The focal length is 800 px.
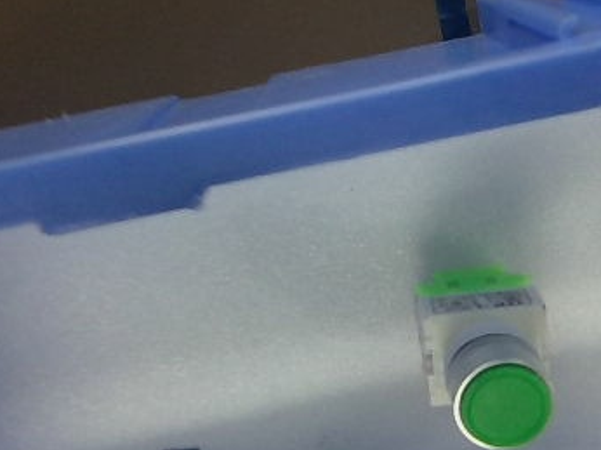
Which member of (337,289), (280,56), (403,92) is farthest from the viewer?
(337,289)

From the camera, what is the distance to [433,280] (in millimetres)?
282

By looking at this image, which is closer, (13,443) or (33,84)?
(33,84)

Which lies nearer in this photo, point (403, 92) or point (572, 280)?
point (403, 92)

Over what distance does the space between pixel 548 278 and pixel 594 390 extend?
50 millimetres

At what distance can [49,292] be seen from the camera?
29.0 cm

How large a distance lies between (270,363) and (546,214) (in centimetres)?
11.2

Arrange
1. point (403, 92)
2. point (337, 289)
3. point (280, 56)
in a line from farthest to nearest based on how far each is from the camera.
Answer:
1. point (337, 289)
2. point (280, 56)
3. point (403, 92)

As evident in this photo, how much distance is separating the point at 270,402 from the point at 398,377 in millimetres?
48

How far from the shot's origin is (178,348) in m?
0.296

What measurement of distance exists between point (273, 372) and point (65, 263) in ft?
0.269

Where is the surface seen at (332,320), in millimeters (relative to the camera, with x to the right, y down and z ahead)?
(12, 34, 291)

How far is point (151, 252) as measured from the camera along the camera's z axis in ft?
0.930

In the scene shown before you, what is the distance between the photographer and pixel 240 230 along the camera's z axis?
28.0 centimetres

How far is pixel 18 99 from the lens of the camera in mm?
272

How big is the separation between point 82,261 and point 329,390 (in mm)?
98

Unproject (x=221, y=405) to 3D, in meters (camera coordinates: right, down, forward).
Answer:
(-0.028, 0.065, 0.303)

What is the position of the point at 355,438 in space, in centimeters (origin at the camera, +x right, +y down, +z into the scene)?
(2.1, 8.0, 30.7)

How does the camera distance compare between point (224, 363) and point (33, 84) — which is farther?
point (224, 363)

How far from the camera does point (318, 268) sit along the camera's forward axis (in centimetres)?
28.4

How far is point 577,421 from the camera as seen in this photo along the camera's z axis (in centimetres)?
30.2

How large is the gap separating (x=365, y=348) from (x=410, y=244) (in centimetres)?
4.3

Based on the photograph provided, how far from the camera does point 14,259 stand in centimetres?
28.6
